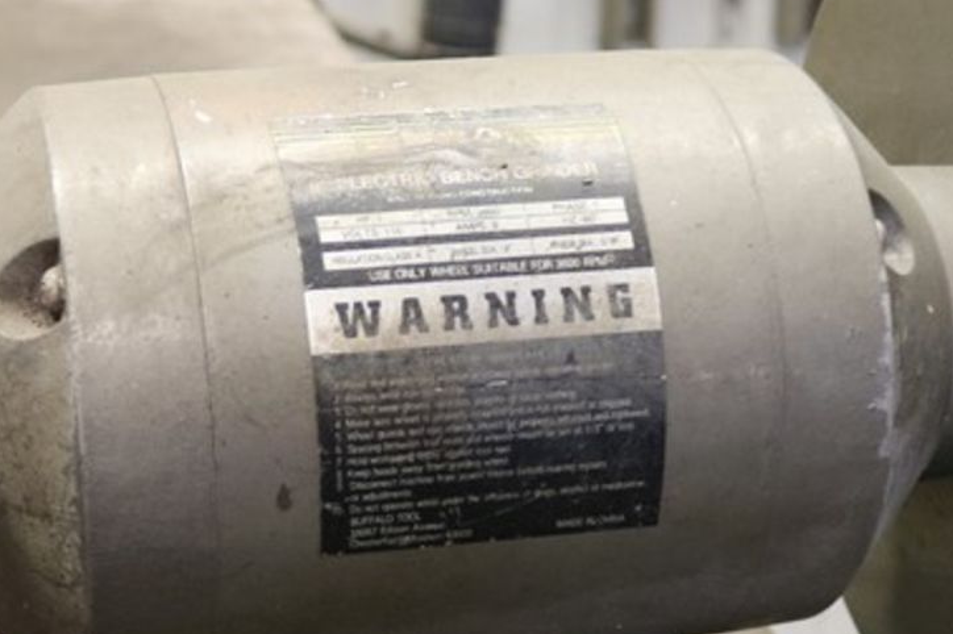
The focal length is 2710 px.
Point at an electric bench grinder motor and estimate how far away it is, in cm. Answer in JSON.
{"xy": [425, 445], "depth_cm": 57.5}
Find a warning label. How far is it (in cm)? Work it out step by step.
Position in the image: (478, 324)
Endpoints: (433, 111), (519, 536)
Size in pixels = sqrt((519 - 433)**2 + (536 - 111)**2) = 434 px
Physical size ~ 9.3 cm
Depth = focal length * physical size / size in pixels = 2710 * 9.3 / 434 = 58.1 cm
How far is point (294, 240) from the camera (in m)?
0.569
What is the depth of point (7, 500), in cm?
57.8
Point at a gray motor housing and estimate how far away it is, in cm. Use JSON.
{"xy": [208, 387], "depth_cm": 56.1}
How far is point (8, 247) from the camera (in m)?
0.577
